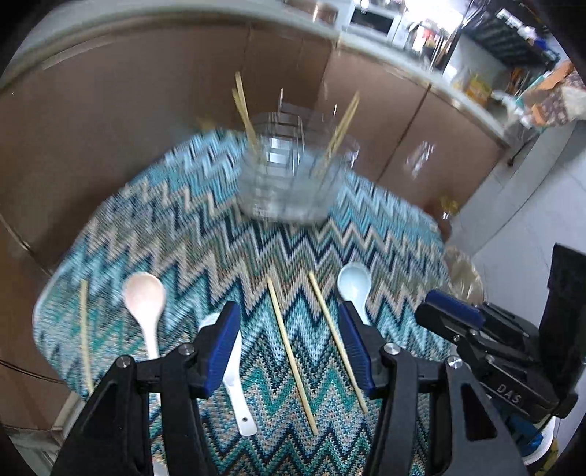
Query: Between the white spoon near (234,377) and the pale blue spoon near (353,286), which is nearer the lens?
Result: the white spoon
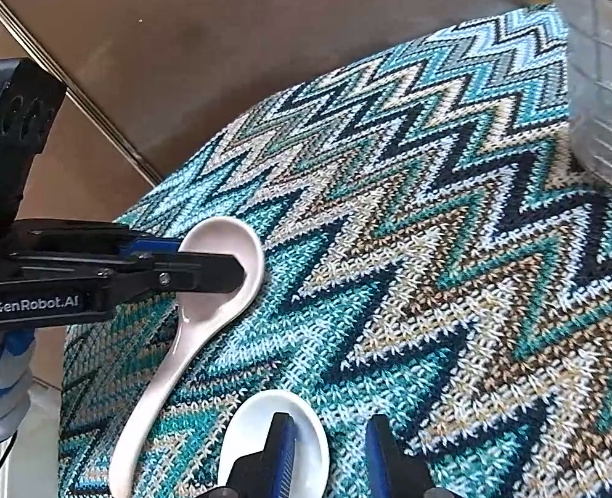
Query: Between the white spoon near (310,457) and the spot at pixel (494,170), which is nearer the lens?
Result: the white spoon near (310,457)
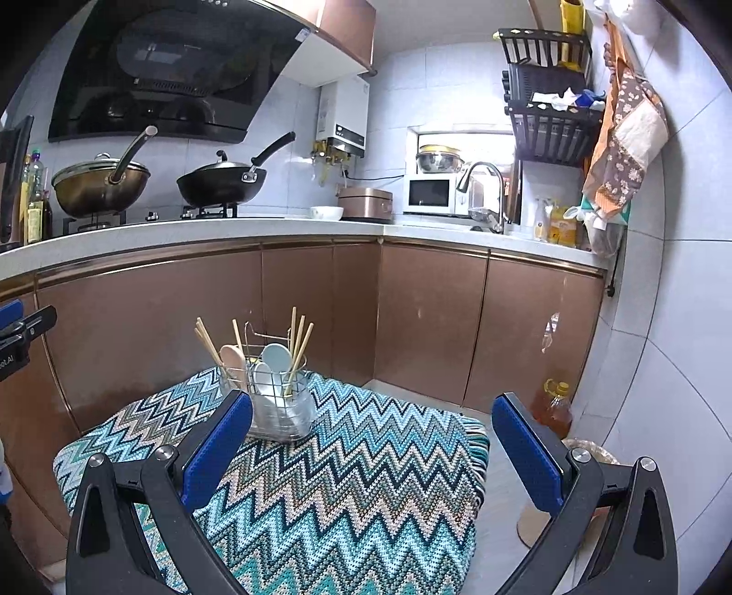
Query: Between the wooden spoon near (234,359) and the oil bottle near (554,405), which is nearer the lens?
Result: the wooden spoon
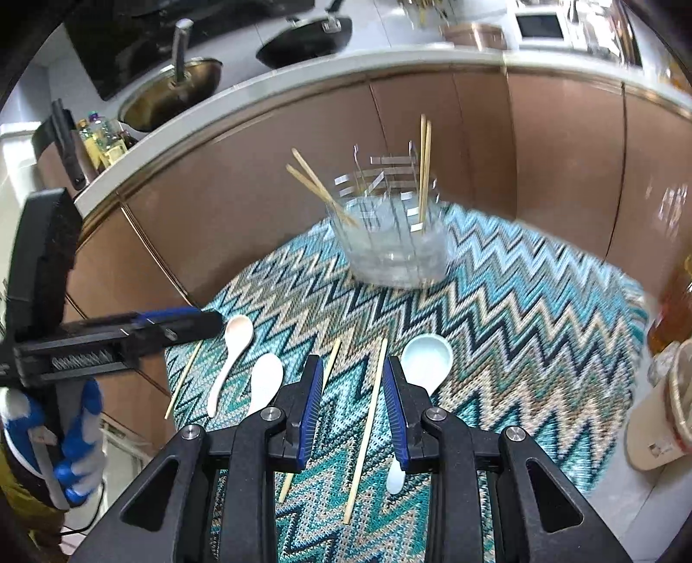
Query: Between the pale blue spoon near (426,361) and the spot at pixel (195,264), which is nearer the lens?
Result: the pale blue spoon near (426,361)
